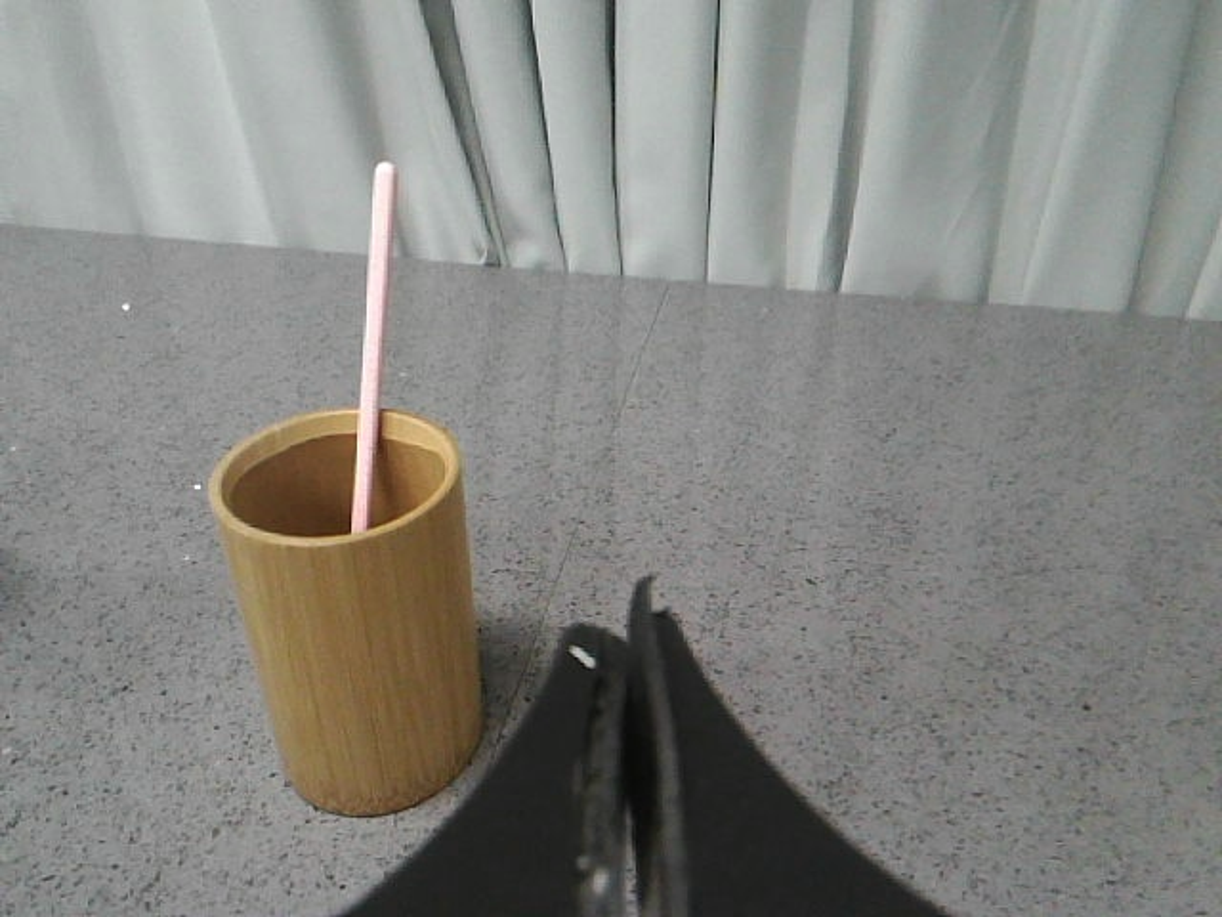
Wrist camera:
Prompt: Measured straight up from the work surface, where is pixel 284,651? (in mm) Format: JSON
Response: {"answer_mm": 81}

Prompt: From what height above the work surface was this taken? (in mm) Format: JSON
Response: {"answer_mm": 309}

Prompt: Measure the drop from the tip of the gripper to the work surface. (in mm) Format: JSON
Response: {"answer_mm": 220}

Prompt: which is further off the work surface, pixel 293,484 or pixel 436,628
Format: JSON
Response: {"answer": "pixel 293,484"}

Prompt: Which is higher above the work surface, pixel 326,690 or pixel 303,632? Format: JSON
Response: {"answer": "pixel 303,632"}

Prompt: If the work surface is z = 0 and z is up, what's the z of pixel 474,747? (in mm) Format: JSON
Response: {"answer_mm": 0}

